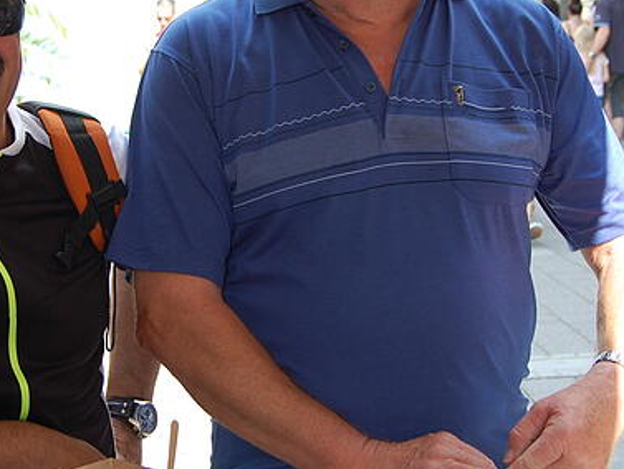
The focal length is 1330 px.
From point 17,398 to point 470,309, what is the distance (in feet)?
2.91

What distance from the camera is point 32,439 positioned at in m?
2.49

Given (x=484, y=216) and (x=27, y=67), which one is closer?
(x=484, y=216)

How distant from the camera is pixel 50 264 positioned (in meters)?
2.63

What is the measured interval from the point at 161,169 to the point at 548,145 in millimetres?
792

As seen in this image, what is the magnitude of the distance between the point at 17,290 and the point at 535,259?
8.39 meters

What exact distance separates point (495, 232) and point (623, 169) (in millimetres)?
383

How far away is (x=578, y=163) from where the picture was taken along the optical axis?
2739 millimetres

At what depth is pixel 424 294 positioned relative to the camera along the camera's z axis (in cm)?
249

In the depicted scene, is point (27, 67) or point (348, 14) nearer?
point (348, 14)

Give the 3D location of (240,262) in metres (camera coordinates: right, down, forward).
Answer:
(-0.14, 0.05, 2.53)

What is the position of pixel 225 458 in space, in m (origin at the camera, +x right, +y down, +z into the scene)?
(-0.17, 0.45, 2.67)

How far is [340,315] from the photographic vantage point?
2481 millimetres

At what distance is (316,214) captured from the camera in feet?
8.12

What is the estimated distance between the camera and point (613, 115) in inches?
665

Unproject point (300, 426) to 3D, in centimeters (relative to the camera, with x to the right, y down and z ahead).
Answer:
(-2, 34, 238)

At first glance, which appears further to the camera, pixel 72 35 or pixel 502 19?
pixel 72 35

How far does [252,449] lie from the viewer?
2595 mm

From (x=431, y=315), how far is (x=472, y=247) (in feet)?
0.49

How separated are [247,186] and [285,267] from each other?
0.17 m

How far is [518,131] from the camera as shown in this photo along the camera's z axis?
8.63ft
